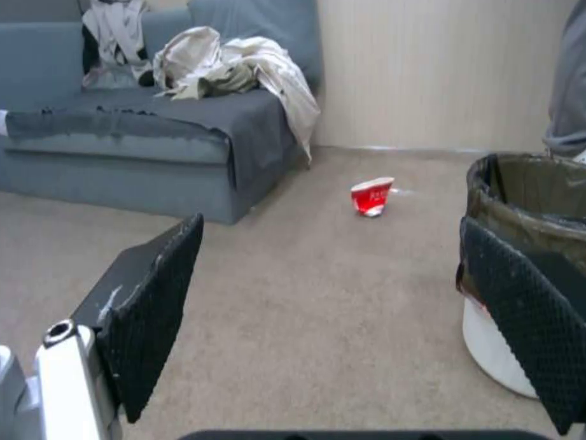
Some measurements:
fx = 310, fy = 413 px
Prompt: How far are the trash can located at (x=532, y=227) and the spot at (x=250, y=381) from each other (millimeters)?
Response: 470 millimetres

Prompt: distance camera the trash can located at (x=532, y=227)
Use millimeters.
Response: 422 millimetres

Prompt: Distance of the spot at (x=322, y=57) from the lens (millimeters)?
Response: 1520 millimetres

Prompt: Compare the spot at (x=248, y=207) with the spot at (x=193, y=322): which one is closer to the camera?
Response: the spot at (x=193, y=322)

